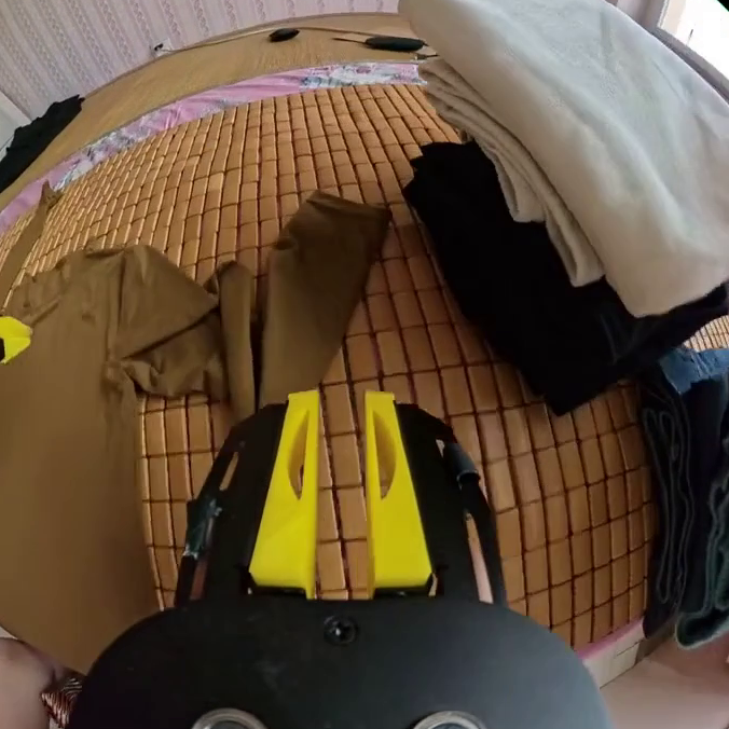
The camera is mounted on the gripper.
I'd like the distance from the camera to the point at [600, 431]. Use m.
Around 0.244 metres
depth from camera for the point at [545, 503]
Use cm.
Around 22.3 centimetres
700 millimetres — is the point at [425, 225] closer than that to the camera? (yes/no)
Yes
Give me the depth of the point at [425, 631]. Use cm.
Around 3.9 centimetres
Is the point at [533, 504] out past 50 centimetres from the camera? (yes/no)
No
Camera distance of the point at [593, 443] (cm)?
Around 24.0 centimetres
